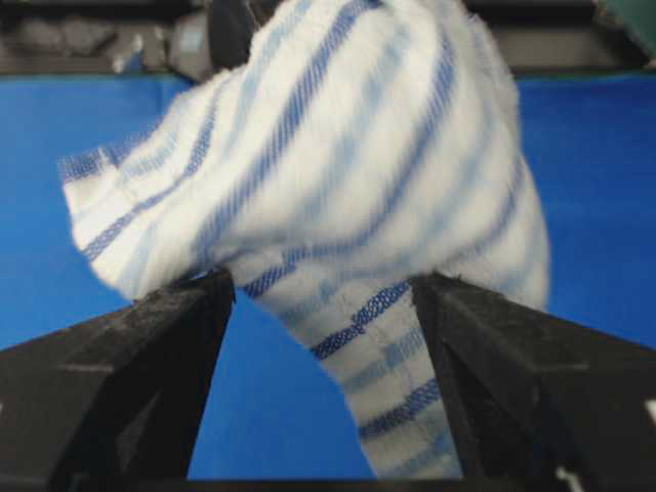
Is distance camera to the spot at pixel (551, 219) smaller than 40 centimetres? Answer in JSON. -> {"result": false}
Can you tell me which is farther away, the spot at pixel (15, 38) or the spot at pixel (291, 448)? Answer in JSON. -> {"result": "spot at pixel (15, 38)"}
So how far away from us is the spot at pixel (159, 48) in this picture? (in cm) Answer in JSON. -> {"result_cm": 69.1}
Which is closer to where the photo was taken from, the spot at pixel (314, 395) or the spot at pixel (296, 296)? Answer in JSON. -> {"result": "spot at pixel (296, 296)"}
Estimate how far the spot at pixel (314, 395) lies from the spot at pixel (159, 48) in the physical scene. (in cm) Answer in JSON. -> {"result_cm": 45.3}
